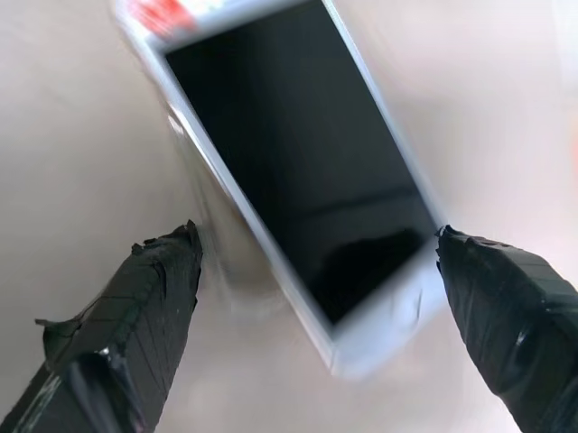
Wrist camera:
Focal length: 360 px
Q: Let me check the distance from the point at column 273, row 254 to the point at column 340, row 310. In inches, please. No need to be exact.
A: 1 inch
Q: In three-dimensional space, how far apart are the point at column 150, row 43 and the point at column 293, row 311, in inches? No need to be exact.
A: 3 inches
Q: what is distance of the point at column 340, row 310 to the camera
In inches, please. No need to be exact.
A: 4 inches
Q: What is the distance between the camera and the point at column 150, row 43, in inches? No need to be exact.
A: 4 inches
